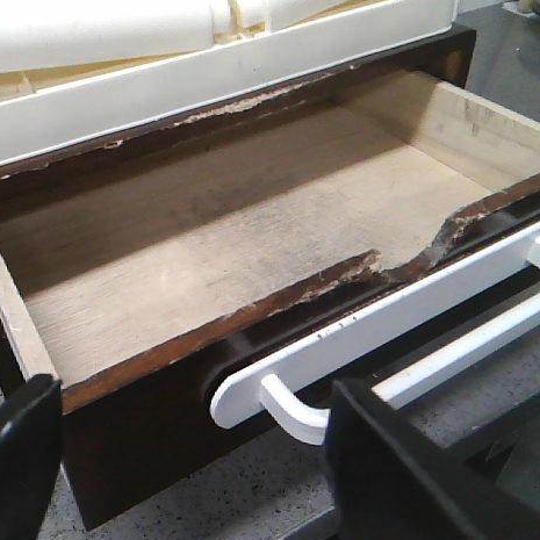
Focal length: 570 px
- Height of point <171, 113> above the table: 20 cm
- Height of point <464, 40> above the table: 19 cm
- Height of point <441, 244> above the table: 17 cm
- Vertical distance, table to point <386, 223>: 12 cm
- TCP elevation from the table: 23 cm
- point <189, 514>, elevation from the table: 0 cm
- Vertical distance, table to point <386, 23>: 22 cm
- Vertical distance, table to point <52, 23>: 26 cm
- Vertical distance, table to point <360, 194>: 12 cm
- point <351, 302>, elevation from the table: 17 cm
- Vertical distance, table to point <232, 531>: 0 cm
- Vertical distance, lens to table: 33 cm
